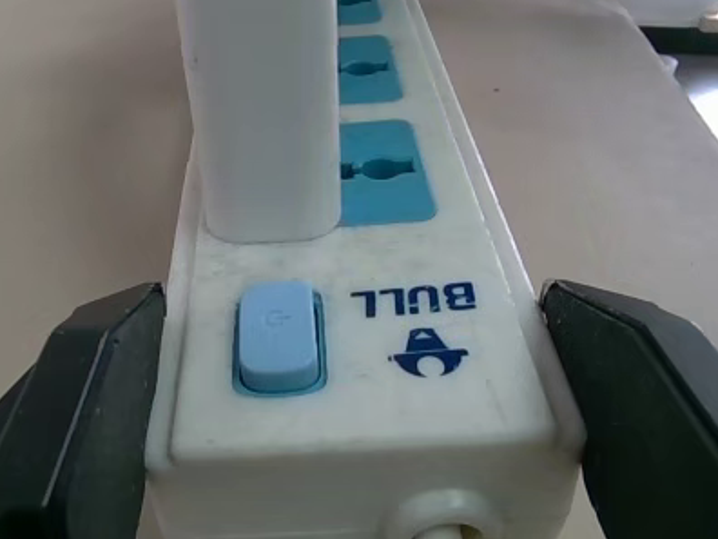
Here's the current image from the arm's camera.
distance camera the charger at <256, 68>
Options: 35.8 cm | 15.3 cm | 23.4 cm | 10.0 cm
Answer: 10.0 cm
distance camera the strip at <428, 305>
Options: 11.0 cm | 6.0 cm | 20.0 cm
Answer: 11.0 cm
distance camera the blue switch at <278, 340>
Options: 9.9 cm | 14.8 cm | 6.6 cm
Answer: 9.9 cm
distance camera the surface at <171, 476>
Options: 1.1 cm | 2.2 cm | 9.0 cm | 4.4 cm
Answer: 9.0 cm
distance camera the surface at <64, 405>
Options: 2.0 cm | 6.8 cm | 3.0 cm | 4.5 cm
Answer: 6.8 cm
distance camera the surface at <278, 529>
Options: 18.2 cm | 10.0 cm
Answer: 10.0 cm
